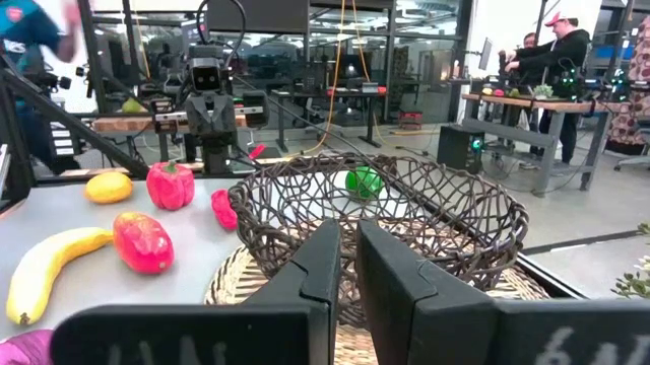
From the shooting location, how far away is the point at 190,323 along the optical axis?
0.03 m

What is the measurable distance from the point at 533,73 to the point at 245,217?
143.56 inches

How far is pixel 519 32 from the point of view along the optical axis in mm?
4252

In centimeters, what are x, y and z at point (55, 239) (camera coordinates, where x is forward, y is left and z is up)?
(40.6, 33.1, -7.4)

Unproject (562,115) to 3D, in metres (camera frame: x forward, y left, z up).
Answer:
(2.773, -2.030, 0.552)

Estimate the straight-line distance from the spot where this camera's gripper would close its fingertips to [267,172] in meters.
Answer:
0.33

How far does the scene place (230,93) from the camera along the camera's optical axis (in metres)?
0.58

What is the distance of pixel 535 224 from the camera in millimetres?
2381

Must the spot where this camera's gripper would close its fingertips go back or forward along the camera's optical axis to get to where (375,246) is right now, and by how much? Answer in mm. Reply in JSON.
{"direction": "back", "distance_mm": 26}

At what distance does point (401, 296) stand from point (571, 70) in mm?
3664

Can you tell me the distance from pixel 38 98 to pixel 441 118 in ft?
18.10

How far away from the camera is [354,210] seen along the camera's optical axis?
20.07 inches

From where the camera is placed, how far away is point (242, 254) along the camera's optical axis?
0.44m

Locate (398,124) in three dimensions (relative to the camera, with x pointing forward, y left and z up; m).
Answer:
(5.317, -1.225, 0.902)

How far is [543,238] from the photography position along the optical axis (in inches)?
85.28

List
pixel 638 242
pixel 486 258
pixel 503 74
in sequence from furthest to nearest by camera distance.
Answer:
pixel 503 74, pixel 638 242, pixel 486 258

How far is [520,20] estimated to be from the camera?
4.24 meters

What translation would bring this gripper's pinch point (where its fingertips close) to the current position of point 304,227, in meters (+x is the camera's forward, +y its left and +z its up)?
(0.350, 0.036, -0.047)

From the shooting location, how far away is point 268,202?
425 millimetres

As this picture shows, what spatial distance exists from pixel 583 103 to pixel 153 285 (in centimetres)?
341.0

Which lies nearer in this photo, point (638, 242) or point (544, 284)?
point (544, 284)

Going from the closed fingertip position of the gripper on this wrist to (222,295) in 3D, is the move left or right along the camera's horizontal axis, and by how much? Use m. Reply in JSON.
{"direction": "left", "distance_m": 0.119}

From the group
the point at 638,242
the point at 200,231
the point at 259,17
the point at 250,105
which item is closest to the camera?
the point at 200,231

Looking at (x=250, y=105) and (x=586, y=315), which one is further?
(x=250, y=105)

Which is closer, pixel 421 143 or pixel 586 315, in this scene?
pixel 586 315

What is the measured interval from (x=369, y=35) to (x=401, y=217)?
187.66 inches

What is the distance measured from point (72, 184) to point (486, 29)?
5378 millimetres
